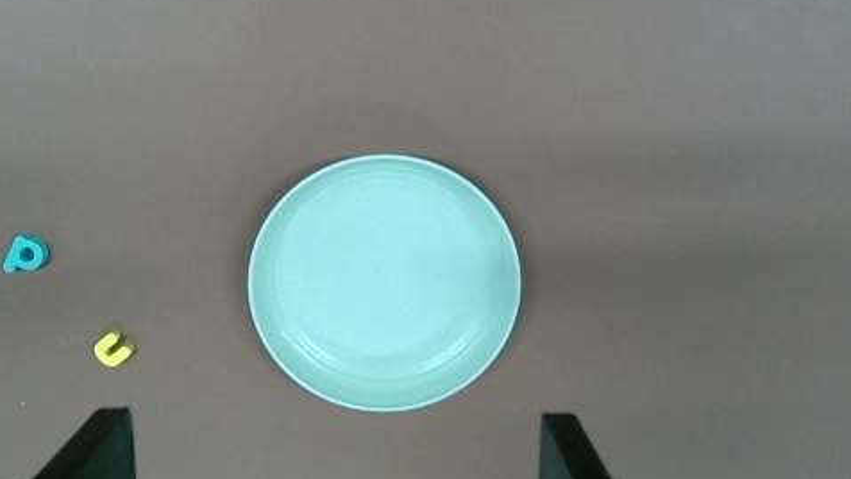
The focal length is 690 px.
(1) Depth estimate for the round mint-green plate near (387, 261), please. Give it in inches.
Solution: 20.5 in
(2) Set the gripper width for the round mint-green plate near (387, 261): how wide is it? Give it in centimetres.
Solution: 19.7 cm
